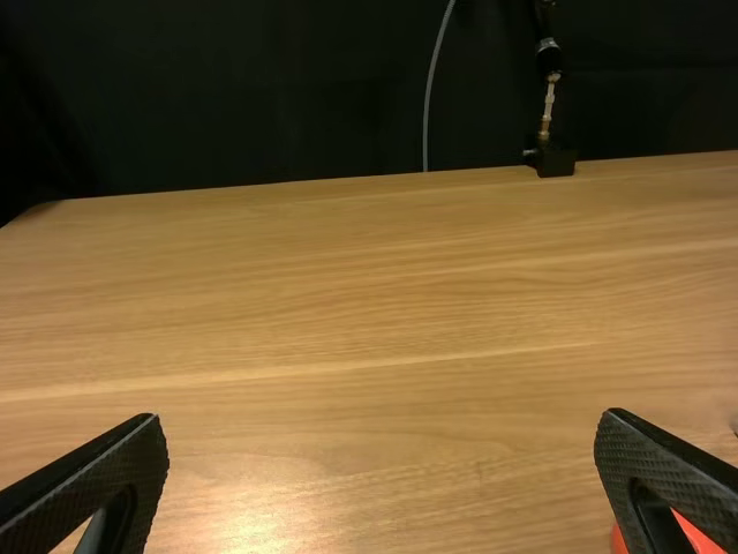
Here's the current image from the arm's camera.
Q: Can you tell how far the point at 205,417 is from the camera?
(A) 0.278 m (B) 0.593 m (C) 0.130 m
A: A
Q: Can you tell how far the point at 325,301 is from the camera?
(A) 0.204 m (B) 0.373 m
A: B
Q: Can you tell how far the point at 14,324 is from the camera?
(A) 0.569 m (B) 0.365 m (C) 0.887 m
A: B
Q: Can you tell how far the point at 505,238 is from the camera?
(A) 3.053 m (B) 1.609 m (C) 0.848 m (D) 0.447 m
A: D
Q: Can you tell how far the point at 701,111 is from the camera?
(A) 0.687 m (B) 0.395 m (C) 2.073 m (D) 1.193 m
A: A
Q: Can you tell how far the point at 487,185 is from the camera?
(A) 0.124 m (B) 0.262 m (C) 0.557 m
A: C
